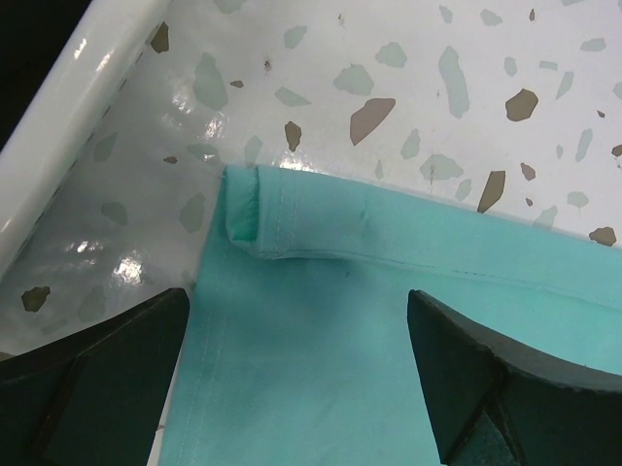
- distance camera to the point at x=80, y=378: 8.0 cm
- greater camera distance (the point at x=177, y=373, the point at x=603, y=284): The point at x=603, y=284
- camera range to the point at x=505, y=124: 18.5 cm
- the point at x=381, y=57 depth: 16.7 cm
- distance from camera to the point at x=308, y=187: 16.9 cm
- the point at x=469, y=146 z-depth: 18.3 cm
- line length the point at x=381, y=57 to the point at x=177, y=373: 16.8 cm
